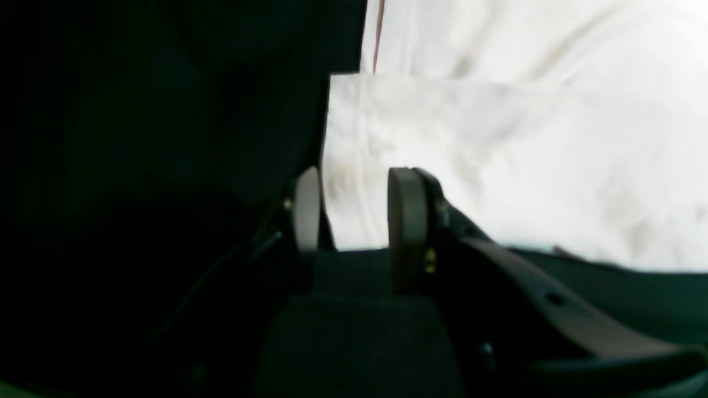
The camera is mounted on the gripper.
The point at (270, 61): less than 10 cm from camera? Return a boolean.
false
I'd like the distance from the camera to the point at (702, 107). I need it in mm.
207
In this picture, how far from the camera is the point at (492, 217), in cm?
18.7
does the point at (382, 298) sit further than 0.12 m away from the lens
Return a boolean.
true
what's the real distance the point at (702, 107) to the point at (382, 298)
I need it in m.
0.262
